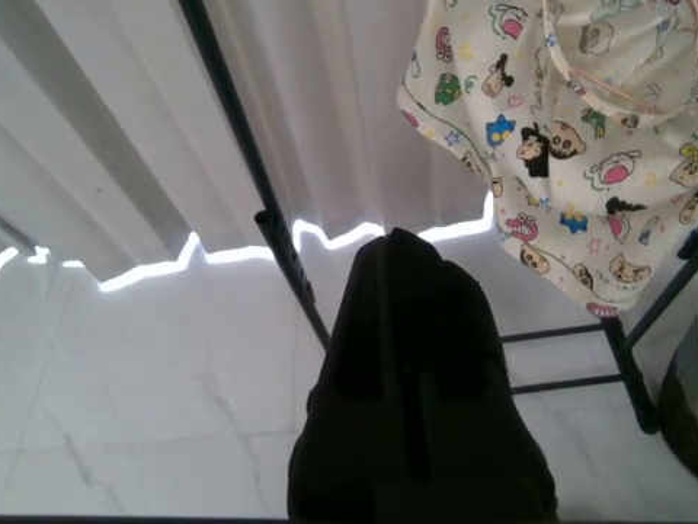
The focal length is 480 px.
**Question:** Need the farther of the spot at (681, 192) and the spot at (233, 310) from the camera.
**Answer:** the spot at (233, 310)

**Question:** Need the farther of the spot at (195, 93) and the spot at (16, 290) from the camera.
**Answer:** the spot at (16, 290)

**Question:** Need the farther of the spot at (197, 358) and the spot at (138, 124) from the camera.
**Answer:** the spot at (197, 358)

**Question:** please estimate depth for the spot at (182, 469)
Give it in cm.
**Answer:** 114.8 cm

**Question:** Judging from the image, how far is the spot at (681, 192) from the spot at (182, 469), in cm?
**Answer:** 115.5 cm

